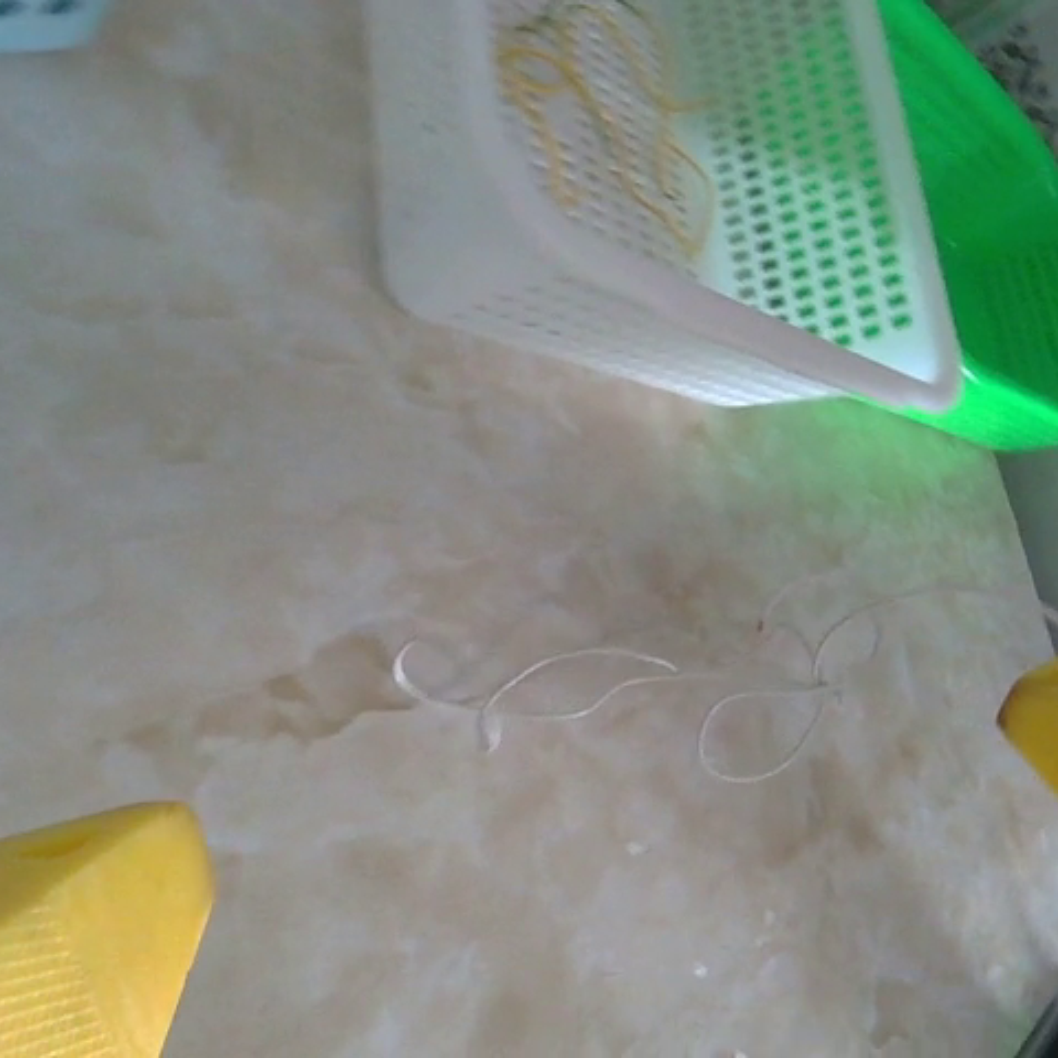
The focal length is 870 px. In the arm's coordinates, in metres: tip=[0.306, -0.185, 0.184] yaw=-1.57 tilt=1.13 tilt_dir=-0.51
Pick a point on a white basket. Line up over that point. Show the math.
White basket: at (812, 296)
Where the gripper would land: (119, 901)
Offset right in the image ≈ 0.217 m
Offset up in the image ≈ 0.277 m
Image right, in the arm's axes = (cos(yaw), sin(yaw)) = (cos(-1.57), sin(-1.57)) = (0.001, -1.000)
Image up, in the arm's axes = (-sin(yaw), cos(yaw)) = (1.000, 0.001)
Move = offset right × image right + offset up × image up = 0.217 × (0.001, -1.000) + 0.277 × (1.000, 0.001) = (0.277, -0.217) m
Goal = tip + move = (0.306, -0.185) + (0.277, -0.217) = (0.583, -0.402) m
Length of the move = √(0.277² + (-0.217)²) = 0.352 m
Lined up before moving (within 0.02 m)? 0.352 ≥ 0.02, so no
